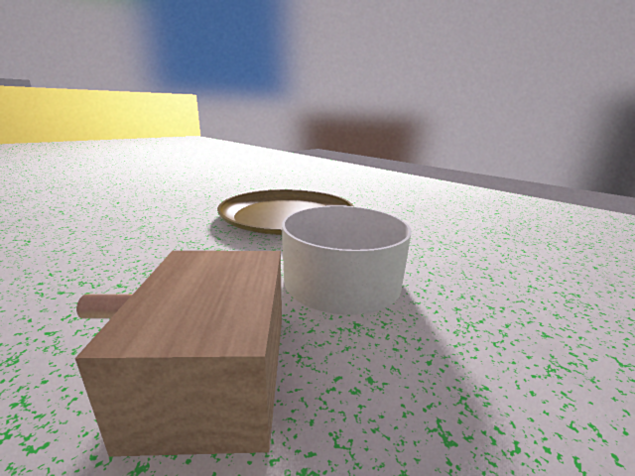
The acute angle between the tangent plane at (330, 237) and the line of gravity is 1 deg.
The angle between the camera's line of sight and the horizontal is 23 deg.
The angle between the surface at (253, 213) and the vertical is 90 deg.
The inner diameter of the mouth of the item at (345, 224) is 9.9 centimetres.
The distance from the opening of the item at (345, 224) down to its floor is 5.0 centimetres.
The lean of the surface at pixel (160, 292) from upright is 90 deg.
